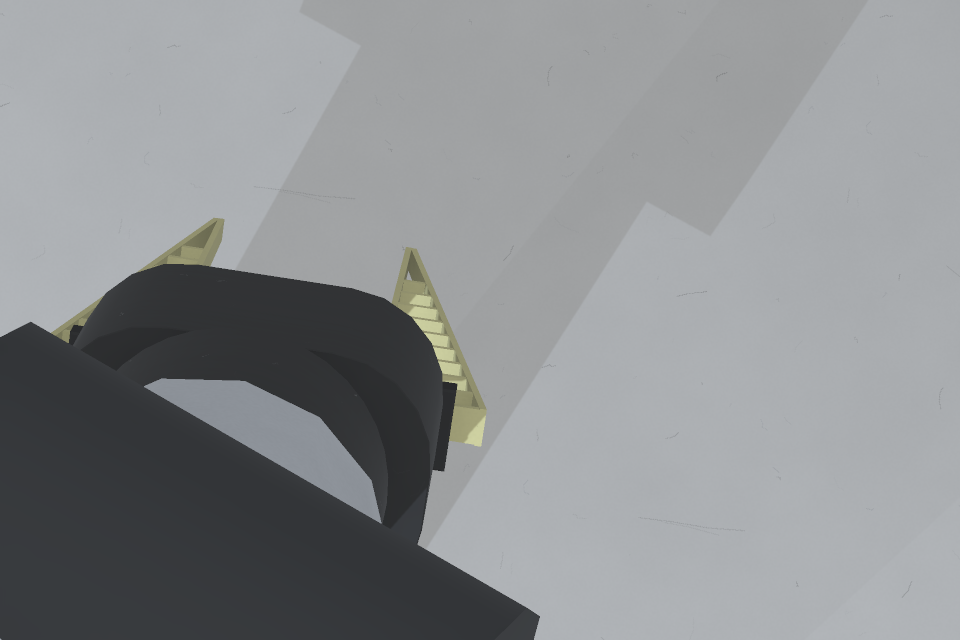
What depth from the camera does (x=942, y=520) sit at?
1002 mm

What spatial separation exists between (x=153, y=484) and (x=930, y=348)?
526 millimetres

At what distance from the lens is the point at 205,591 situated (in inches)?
20.50

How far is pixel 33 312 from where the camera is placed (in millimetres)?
1027

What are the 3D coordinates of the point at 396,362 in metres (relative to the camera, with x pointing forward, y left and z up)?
(0.674, 0.017, -0.009)

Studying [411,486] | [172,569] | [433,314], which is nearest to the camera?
[172,569]

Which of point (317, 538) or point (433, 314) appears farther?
point (433, 314)

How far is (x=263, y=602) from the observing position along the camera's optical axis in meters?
0.52

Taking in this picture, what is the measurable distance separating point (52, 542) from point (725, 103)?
1.834 ft

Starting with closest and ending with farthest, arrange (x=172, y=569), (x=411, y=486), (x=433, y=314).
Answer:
(x=172, y=569) → (x=411, y=486) → (x=433, y=314)

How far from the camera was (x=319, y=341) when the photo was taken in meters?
0.67

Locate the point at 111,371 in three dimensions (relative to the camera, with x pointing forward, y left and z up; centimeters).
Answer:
(55.8, 6.3, -0.9)

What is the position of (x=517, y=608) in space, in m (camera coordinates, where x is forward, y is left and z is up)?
(0.543, -0.006, -0.048)

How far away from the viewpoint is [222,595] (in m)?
0.52

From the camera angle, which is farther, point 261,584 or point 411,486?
point 411,486

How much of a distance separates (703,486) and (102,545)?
1.642ft

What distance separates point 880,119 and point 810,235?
1.84 inches

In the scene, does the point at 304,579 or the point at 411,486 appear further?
the point at 411,486

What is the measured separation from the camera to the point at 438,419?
69.7cm

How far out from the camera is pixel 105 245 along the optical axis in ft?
3.40

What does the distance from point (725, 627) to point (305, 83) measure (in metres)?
0.22

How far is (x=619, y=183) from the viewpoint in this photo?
3.419 ft

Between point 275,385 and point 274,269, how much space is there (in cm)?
40.4
